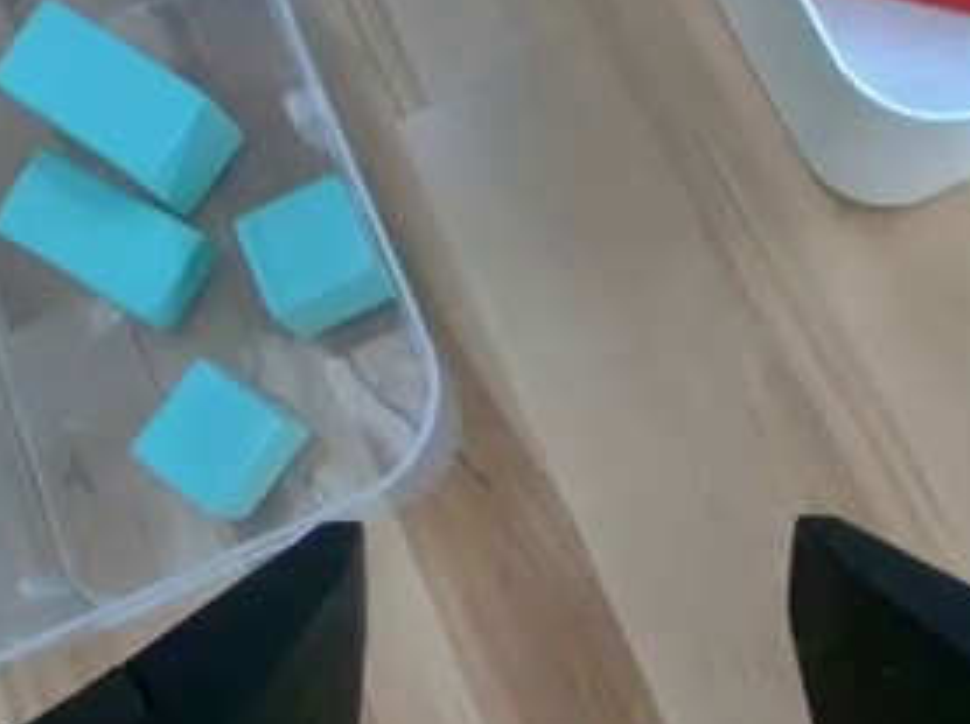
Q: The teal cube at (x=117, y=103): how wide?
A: 2.9 cm.
